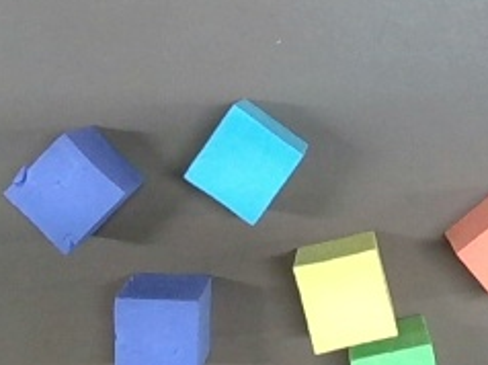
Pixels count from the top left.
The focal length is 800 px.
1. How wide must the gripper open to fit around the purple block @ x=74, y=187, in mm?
74 mm.
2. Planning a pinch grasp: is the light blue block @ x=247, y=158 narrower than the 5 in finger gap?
Yes.
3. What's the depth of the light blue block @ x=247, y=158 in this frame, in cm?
52.9 cm.
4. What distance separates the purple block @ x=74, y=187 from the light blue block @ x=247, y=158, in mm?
116 mm.
